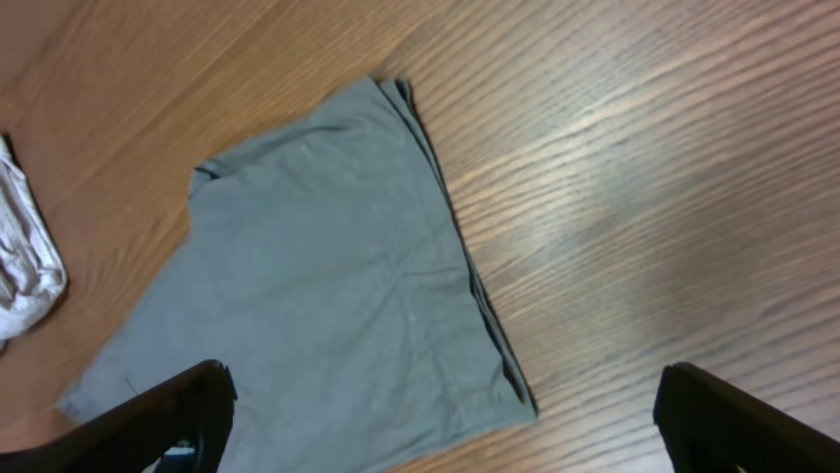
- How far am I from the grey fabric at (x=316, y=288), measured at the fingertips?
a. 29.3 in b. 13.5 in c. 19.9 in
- b.
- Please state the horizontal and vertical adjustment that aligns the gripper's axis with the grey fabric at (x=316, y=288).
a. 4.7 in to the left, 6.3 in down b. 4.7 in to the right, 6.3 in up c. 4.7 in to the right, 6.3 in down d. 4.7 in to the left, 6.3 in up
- a.
